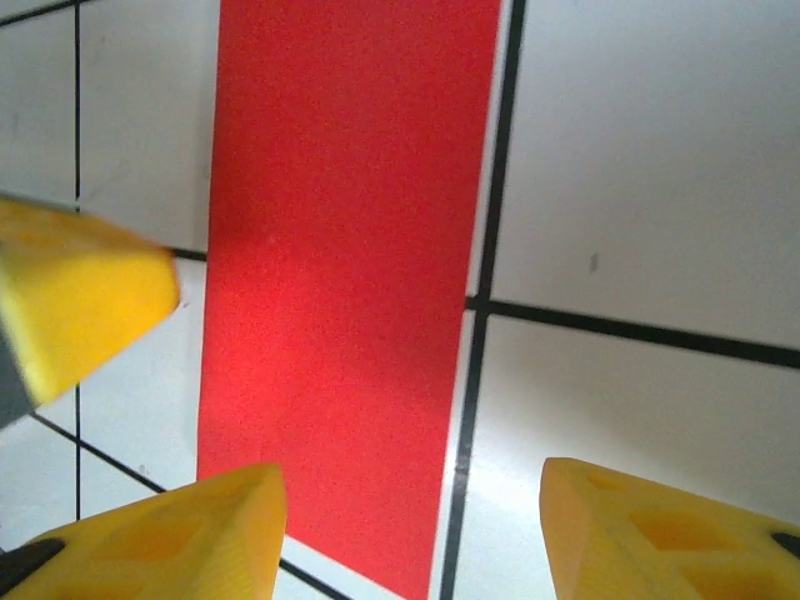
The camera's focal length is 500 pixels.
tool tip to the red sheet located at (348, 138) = 10 centimeters
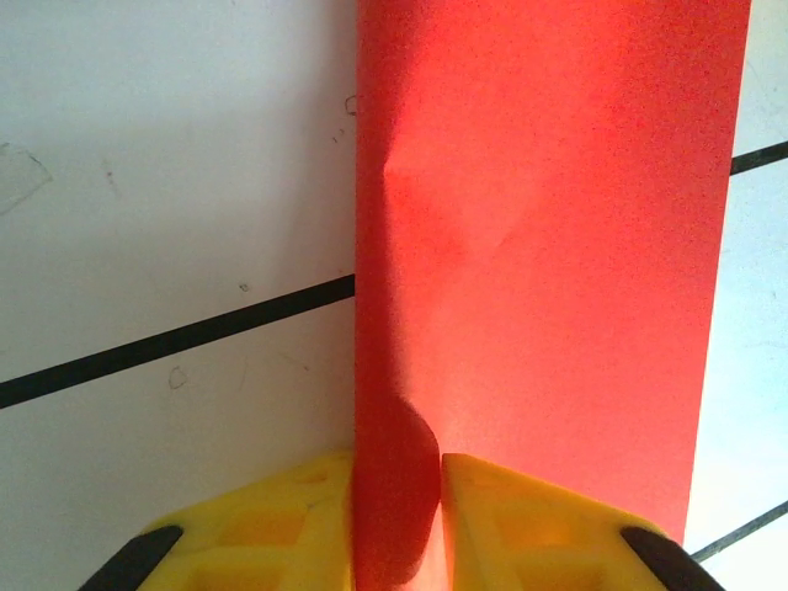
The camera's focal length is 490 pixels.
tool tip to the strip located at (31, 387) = 6 centimeters
